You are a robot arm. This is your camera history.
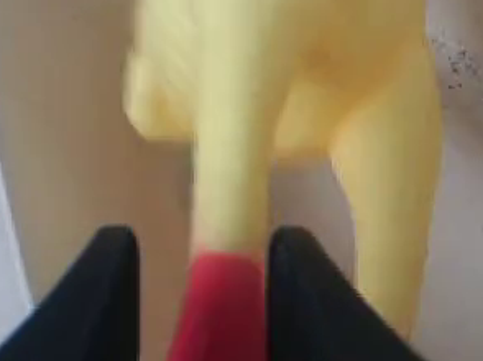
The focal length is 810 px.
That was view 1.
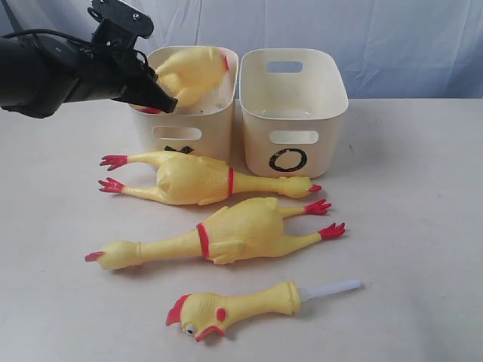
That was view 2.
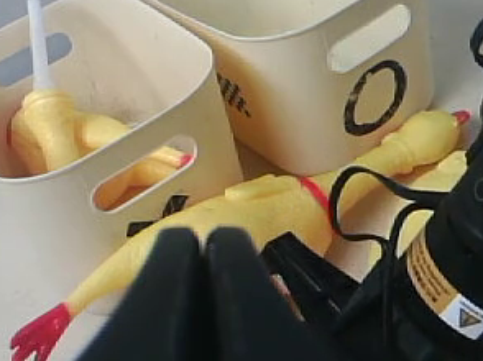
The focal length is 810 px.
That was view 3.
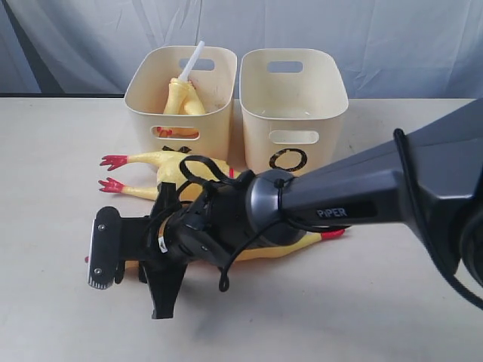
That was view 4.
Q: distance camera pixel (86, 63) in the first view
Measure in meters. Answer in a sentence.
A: Pixel (86, 63) in the first view sits 0.289 m from the camera.
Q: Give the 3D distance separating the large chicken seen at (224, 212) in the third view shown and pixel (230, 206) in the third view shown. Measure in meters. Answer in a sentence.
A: distance from the large chicken seen at (224, 212) in the third view shown to pixel (230, 206) in the third view shown is roughly 0.008 m
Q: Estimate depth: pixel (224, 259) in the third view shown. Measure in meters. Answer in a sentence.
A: The range from the camera to pixel (224, 259) in the third view shown is 0.106 m.
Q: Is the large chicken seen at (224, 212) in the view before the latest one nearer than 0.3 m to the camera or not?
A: No
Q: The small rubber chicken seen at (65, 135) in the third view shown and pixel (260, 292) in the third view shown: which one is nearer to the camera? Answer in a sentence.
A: Weighing the small rubber chicken seen at (65, 135) in the third view shown against pixel (260, 292) in the third view shown for camera distance, the nearer is pixel (260, 292) in the third view shown.
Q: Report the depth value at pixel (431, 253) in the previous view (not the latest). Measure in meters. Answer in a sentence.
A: The camera depth at pixel (431, 253) in the previous view (not the latest) is 0.365 m.
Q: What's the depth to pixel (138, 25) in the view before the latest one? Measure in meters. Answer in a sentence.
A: The z-distance from the camera to pixel (138, 25) in the view before the latest one is 0.679 m.
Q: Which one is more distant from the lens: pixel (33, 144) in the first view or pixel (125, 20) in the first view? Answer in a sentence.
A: Between pixel (125, 20) in the first view and pixel (33, 144) in the first view, the one that lies farther from the camera is pixel (125, 20) in the first view.
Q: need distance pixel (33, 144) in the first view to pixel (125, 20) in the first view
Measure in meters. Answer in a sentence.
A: The real-world distance between pixel (33, 144) in the first view and pixel (125, 20) in the first view is approximately 0.100 m.
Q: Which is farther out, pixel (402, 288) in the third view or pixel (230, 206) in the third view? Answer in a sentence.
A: Out of pixel (402, 288) in the third view and pixel (230, 206) in the third view, the one further from the camera is pixel (230, 206) in the third view.
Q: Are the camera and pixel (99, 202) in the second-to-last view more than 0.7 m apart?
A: No
